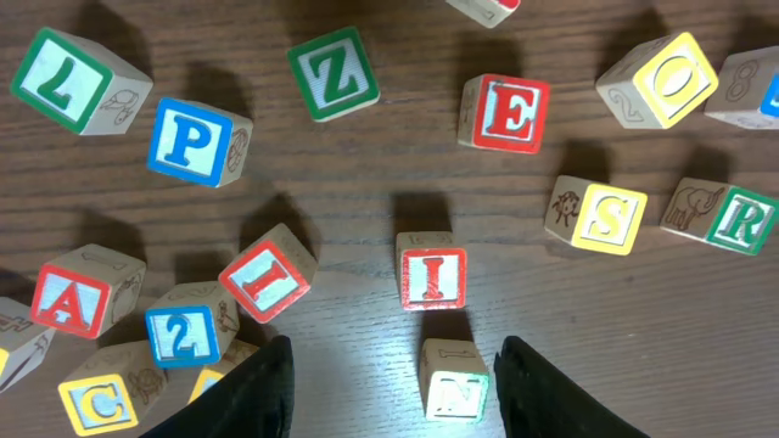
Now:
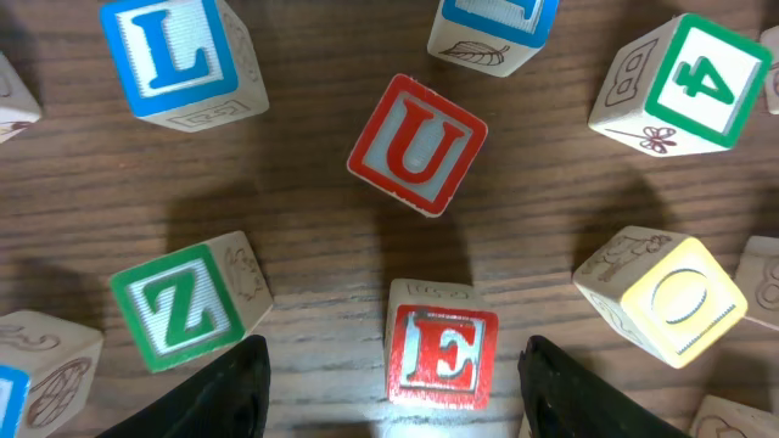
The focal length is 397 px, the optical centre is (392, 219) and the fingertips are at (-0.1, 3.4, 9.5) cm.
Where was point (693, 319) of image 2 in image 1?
[681, 93]
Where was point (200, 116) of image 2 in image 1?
out of view
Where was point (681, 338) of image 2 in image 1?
[671, 108]
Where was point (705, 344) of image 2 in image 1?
[687, 111]
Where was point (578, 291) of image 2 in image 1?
[599, 95]
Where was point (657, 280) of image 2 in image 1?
[659, 64]
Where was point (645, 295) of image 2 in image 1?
[650, 74]
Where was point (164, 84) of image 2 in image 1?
out of view
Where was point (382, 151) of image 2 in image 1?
out of view
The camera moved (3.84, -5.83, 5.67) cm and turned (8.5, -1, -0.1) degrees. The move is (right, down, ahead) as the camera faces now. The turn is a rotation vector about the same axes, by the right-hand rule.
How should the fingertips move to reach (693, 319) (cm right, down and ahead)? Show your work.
Same point in image 1: (681, 93)
Lens distortion: small
Corrected for the turn = (681, 93) rotated by (-8.5, 1, 0.1) degrees = (682, 155)
Shift in y = 155 - 319 = -164 px
Pixels from centre = 155 - 219 = -64 px
Depth = (focal length * move down - pixels from centre * move ahead) / shift = (397 * (-5.83) - (-64) * 5.67) / (-164) = (-2314.51 - (-362.88)) / (-164) = -1951.63 / (-164) = 11.9 cm
Right of the camera = (x - centre x) * depth / focal length = (693 - 392) * 11.9 / 397 = 9.0 cm
Down from the camera = (y - centre y) * depth / focal length = (319 - 219) * 11.9 / 397 = 3.0 cm
Offset = (right, down, depth) - fingertips = (9.0, 3.0, 11.9) - (-0.1, 3.4, 9.5) = (9.1, -0.4, 2.4) cm
Would closing now pinch that exact spot? no
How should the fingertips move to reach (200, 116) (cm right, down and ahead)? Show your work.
Same point in image 1: out of view, so can't triangulate
Depth by eye ~ 11.7 cm
Right of the camera = (x - centre x) * depth / focal length = (200 - 392) * 11.7 / 397 = -5.7 cm
Down from the camera = (y - centre y) * depth / focal length = (116 - 219) * 11.7 / 397 = -3.0 cm
Offset = (right, down, depth) - fingertips = (-5.7, -3.0, 11.7) - (-0.1, 3.4, 9.5) = (-5.6, -6.4, 2.2) cm
Would closing now pinch that exact spot? no
